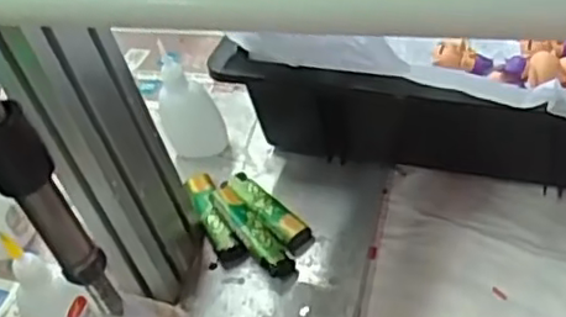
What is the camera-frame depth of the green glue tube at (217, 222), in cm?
52.2
